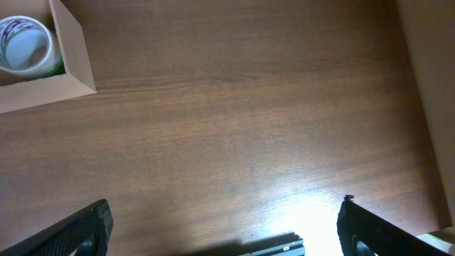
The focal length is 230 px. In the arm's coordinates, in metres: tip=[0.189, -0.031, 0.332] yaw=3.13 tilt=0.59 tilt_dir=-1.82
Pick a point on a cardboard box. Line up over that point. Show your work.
Cardboard box: at (24, 94)
Spot straight below the gripper: (197, 171)
Gap right in the picture ≈ -0.268 m
Gap up in the picture ≈ 0.118 m
Picture right, in the arm's axes = (cos(yaw), sin(yaw)) = (cos(3.13), sin(3.13)) = (-1.000, 0.012)
Picture up, in the arm's axes = (-sin(yaw), cos(yaw)) = (-0.012, -1.000)
Move = gap right × picture right + gap up × picture up = -0.268 × (-1.000, 0.012) + 0.118 × (-0.012, -1.000) = (0.267, -0.121) m
Target = tip + move = (0.189, -0.031) + (0.267, -0.121) = (0.456, -0.152) m
Length of the move = √(0.267² + (-0.121)²) = 0.293 m
Lined up already (within 0.02 m)? 0.293 ≥ 0.02, so no
